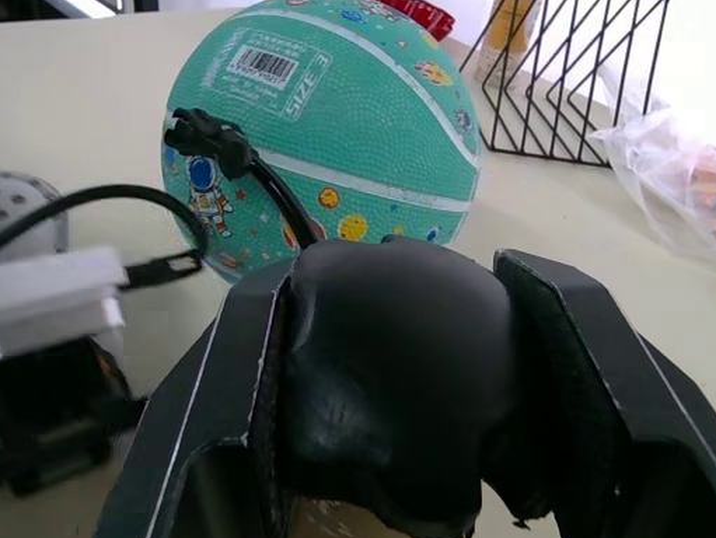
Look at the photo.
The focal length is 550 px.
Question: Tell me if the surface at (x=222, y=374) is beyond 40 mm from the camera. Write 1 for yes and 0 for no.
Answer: 1

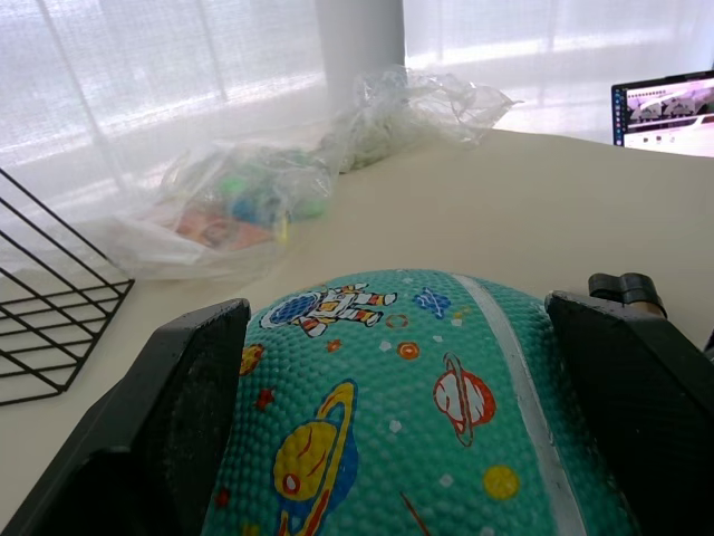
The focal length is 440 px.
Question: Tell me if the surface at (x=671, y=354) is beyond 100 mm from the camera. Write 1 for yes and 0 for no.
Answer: 0

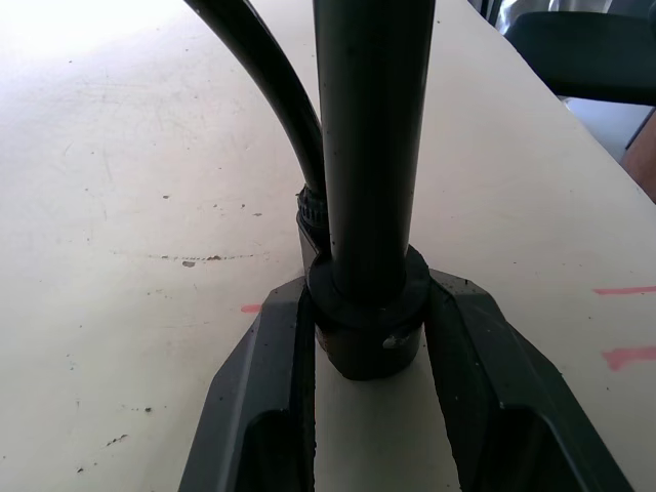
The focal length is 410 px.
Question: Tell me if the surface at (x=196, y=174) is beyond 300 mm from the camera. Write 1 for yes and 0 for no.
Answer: 0

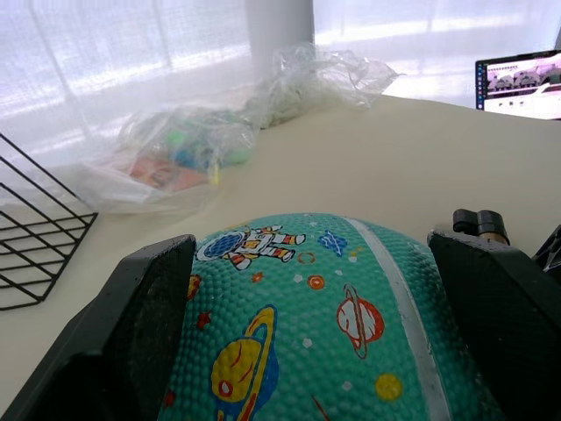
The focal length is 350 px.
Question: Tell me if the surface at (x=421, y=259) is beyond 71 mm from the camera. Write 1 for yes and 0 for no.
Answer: 1

